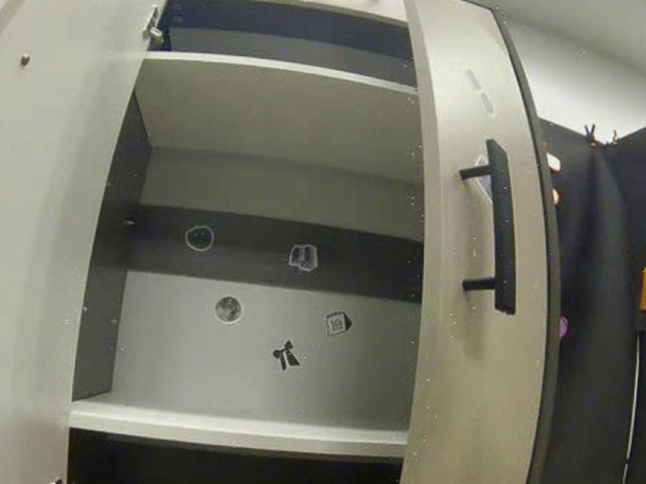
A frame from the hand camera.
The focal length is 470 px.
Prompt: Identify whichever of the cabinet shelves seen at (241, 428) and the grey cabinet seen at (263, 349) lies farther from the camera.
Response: grey cabinet

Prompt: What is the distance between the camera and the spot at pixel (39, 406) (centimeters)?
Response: 25.4

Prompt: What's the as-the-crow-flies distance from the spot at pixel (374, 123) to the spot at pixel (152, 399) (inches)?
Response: 20.7

